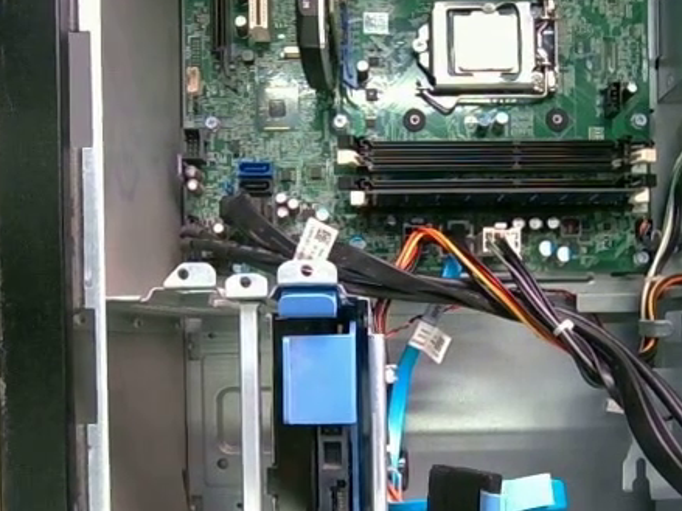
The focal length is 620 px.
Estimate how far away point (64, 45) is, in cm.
16.4
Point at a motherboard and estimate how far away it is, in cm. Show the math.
Pixel: (378, 103)
Edges: (184, 121), (650, 121)
Size in the image = 650 - 184 = 466 px
True size ≈ 24.5 cm
Distance = focal length × true size / size in the image = 620 × 24.5 / 466 = 32.6 cm
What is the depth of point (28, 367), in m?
0.162
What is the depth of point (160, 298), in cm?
19.6
